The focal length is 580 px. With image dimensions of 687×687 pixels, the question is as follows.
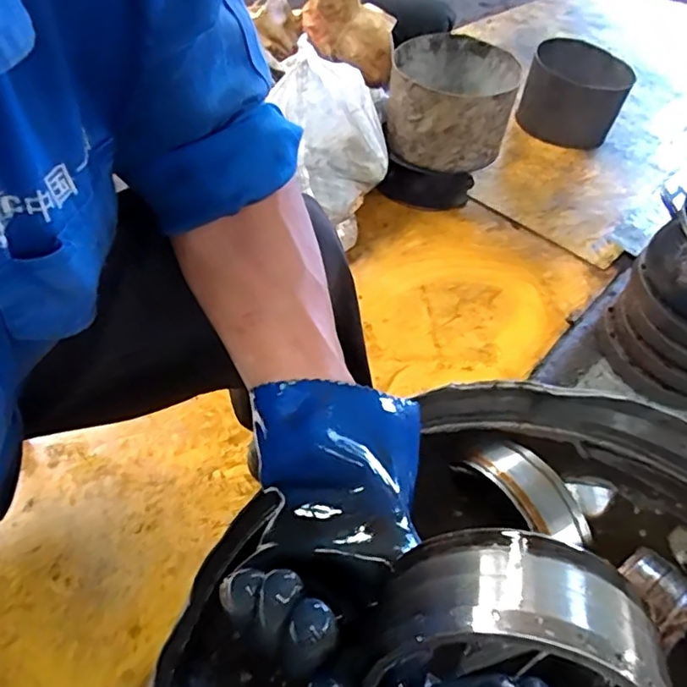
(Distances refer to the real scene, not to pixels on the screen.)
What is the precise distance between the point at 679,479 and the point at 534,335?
644 millimetres

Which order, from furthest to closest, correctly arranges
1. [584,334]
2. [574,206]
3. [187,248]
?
1. [574,206]
2. [584,334]
3. [187,248]

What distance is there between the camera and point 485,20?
214.5 cm

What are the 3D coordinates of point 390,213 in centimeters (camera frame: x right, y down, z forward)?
(11.0, -30.5, 136.1)

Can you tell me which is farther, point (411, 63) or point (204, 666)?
point (411, 63)

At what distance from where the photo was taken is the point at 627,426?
1.796ft

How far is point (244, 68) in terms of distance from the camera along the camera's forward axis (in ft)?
1.18

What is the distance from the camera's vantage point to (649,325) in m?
1.01

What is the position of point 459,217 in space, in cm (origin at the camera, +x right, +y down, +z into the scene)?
(28.3, -30.6, 140.9)

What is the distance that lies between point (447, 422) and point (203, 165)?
0.32 meters

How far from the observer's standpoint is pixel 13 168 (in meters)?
0.26

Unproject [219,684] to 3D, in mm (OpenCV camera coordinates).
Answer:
(-84, 232, 393)

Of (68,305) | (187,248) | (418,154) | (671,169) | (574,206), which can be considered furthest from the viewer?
(671,169)

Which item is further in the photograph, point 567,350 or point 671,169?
point 671,169

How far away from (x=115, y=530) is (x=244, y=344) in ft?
1.87

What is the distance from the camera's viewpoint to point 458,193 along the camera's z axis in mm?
1438

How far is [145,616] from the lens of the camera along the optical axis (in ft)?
2.47

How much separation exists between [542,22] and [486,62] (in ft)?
3.67

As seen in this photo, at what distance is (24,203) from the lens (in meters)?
0.27

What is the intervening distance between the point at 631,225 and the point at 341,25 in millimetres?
808

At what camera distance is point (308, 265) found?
1.310ft

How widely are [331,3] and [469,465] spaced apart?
1.12 meters

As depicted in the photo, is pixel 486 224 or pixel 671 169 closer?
pixel 486 224
